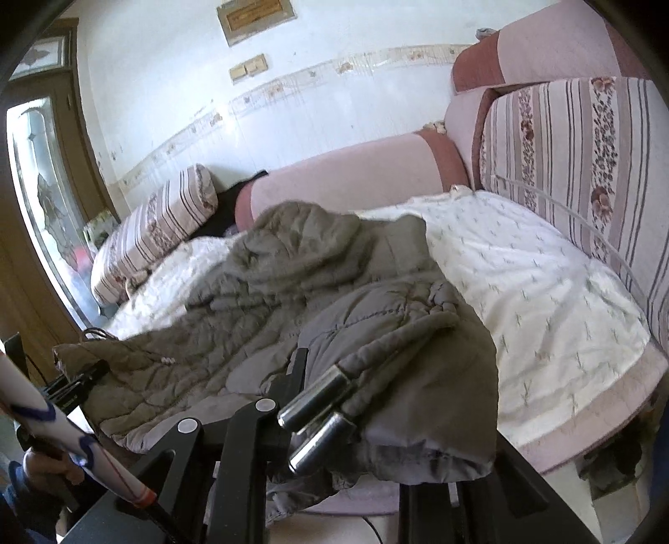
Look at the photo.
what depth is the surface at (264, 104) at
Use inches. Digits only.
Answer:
32.6
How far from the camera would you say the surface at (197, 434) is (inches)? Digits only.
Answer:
2.4
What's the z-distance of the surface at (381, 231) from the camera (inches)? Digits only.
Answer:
16.4
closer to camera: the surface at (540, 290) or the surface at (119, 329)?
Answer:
surface at (540, 290)
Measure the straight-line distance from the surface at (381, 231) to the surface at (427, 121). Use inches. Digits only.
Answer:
29.4
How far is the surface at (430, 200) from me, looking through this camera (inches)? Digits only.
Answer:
26.1
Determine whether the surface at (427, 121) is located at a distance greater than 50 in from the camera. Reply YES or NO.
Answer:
NO
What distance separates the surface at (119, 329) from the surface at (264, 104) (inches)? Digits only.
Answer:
39.1
